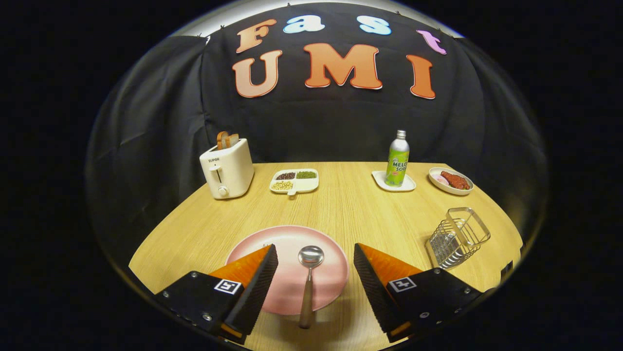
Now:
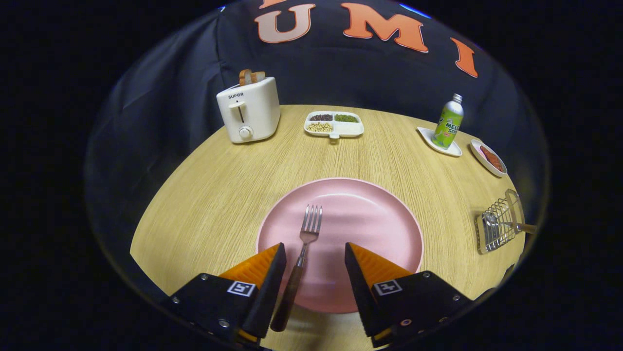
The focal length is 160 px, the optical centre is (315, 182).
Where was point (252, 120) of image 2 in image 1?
[227, 181]
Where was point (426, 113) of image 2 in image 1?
[385, 154]
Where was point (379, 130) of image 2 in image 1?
[334, 181]
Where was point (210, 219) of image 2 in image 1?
[197, 253]
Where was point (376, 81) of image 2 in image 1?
[336, 133]
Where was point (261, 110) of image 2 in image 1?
[234, 173]
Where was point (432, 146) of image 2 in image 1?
[383, 187]
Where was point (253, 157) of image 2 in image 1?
[230, 210]
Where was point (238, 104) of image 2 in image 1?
[216, 167]
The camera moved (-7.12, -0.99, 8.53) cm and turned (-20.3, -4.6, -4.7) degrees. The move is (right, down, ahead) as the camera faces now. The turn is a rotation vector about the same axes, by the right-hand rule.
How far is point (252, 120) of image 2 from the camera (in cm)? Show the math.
Match in image 1: (227, 181)
Lens distortion: too large to triangulate
Depth ≈ 32.5 cm
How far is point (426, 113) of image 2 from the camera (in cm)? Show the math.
Match in image 1: (385, 154)
Lens distortion: too large to triangulate
Depth ≈ 52.6 cm
